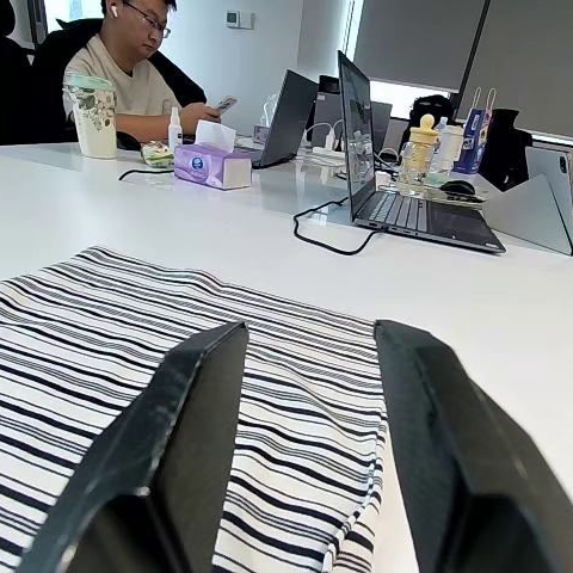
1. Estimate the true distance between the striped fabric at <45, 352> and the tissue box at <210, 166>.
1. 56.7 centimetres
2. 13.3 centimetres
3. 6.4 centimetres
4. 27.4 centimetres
1
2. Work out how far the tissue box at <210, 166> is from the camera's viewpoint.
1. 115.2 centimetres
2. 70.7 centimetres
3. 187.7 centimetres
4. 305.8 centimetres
2
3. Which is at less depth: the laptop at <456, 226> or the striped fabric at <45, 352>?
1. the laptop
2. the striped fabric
2
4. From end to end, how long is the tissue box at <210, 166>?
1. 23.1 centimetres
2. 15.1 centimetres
2
